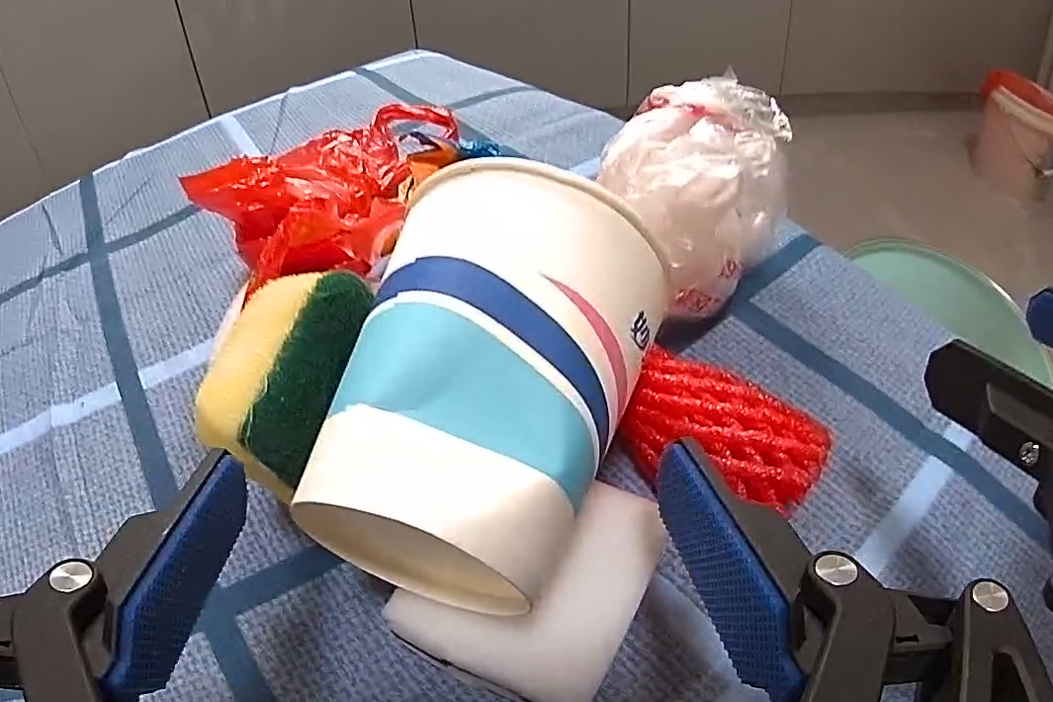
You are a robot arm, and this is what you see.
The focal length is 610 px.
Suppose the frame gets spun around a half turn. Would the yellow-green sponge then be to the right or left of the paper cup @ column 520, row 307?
Right.

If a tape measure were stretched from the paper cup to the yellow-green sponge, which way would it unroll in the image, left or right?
Left.

